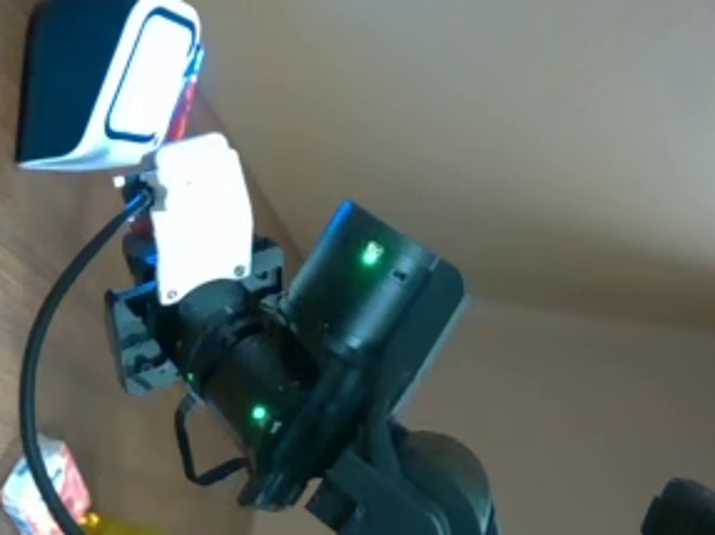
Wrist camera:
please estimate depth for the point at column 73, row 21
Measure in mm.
452 millimetres
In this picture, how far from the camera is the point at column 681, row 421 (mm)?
1022 millimetres
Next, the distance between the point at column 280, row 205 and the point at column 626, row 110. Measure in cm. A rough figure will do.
43 centimetres
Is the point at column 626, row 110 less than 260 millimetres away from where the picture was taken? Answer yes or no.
no
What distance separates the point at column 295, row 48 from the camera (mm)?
634 millimetres
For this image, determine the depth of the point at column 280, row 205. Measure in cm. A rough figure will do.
95 centimetres
